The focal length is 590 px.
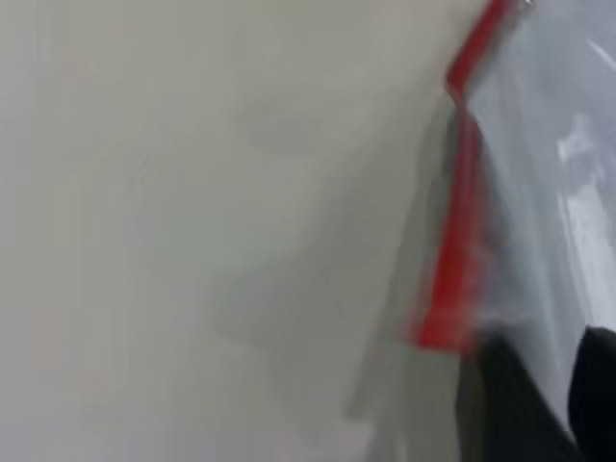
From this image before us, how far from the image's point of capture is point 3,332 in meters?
0.23

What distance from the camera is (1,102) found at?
0.869 ft
